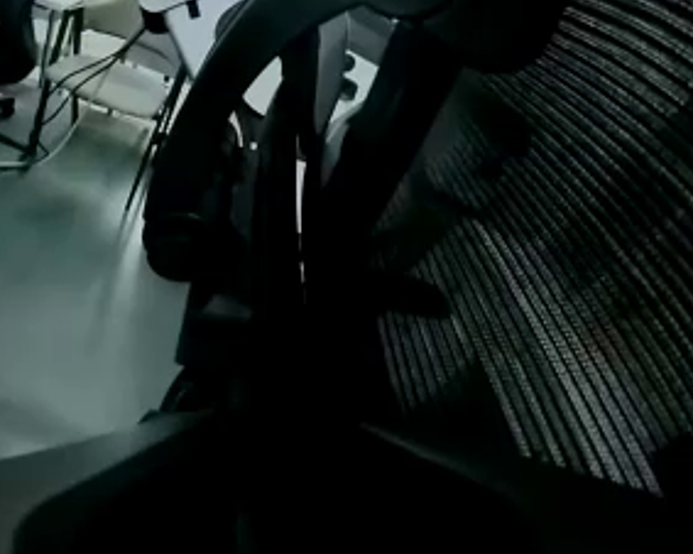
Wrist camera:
Camera-to-surface at x=57, y=231 range in mm? Tell me briefly. -> 1006 mm.
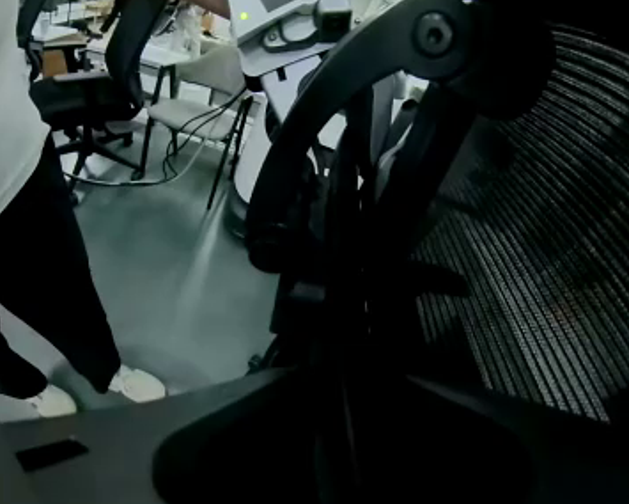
Camera-to-surface at x=204, y=244 range in mm? Tell me briefly. -> 1268 mm.
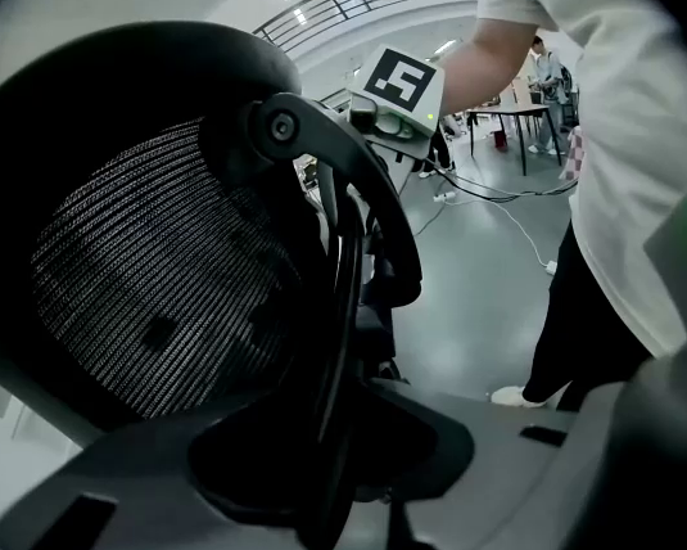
Camera-to-surface at x=501, y=247 range in mm? Tell me briefly. -> 1182 mm.
